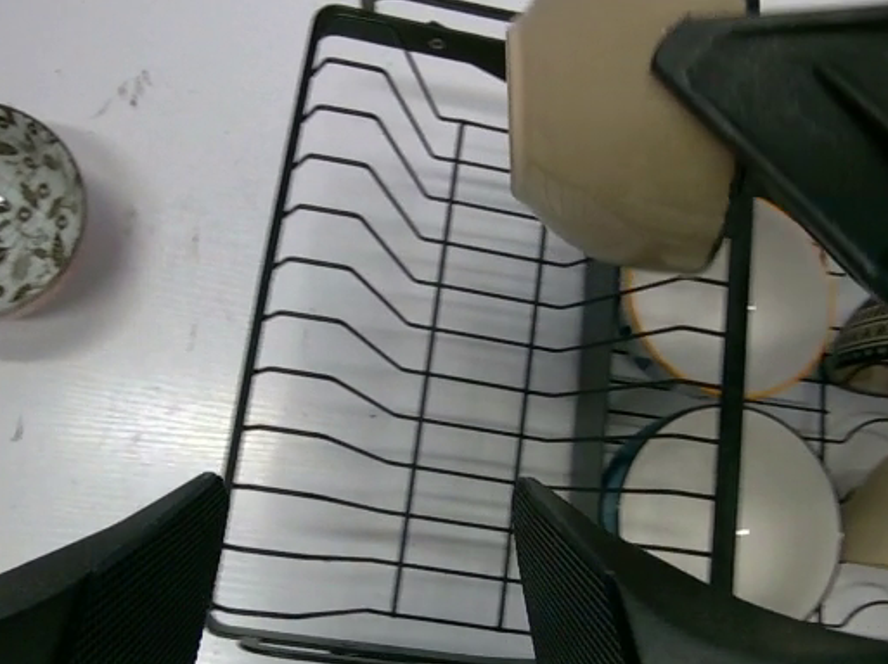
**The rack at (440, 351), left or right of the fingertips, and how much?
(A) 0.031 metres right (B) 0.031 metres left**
A

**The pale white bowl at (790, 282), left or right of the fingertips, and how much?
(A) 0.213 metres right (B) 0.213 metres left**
A

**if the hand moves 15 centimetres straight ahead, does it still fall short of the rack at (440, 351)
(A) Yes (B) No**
A

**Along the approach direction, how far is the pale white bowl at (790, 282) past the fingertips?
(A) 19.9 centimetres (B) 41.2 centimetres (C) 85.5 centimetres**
A

